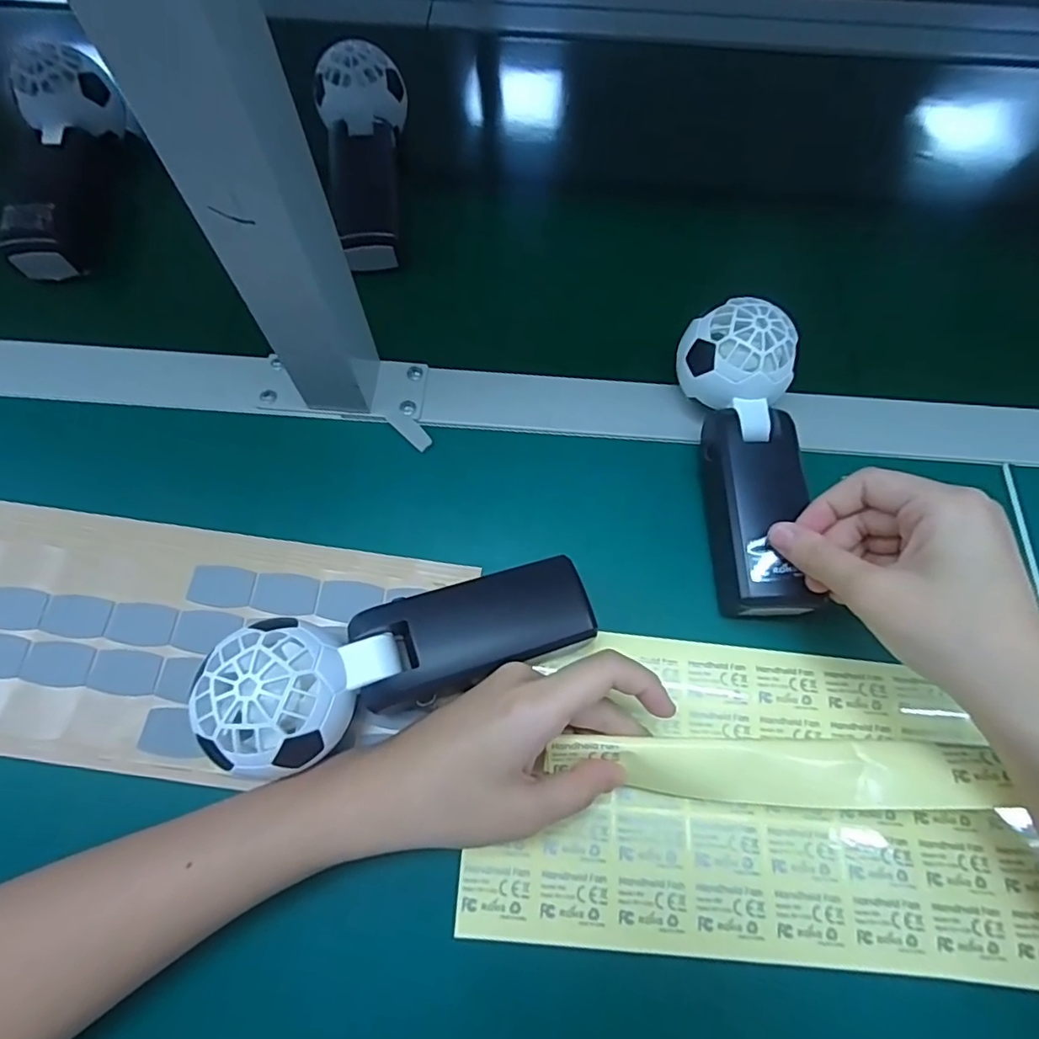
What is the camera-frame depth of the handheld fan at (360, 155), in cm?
37.7
